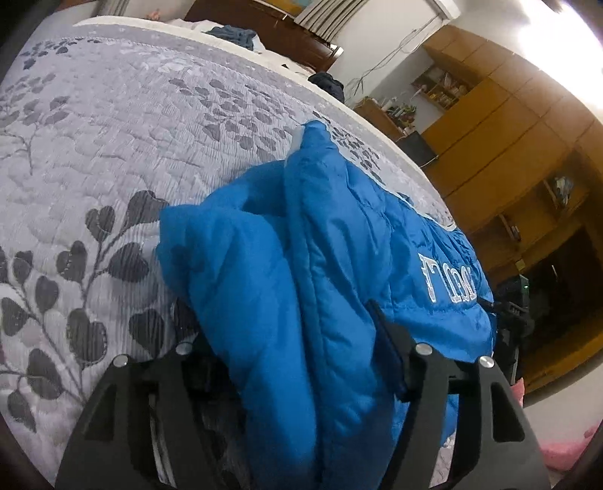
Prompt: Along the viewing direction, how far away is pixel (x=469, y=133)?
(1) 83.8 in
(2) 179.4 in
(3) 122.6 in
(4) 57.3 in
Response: 4

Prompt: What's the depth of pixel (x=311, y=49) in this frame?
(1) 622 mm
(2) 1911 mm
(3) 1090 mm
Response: 2

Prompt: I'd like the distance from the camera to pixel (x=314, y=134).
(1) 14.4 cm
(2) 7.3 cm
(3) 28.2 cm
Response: 1

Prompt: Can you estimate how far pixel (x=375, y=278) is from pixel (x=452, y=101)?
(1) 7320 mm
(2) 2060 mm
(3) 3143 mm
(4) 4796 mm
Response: 3

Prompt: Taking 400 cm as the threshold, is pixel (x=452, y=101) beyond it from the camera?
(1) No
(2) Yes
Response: 1

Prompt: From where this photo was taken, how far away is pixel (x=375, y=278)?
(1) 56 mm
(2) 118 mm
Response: 2

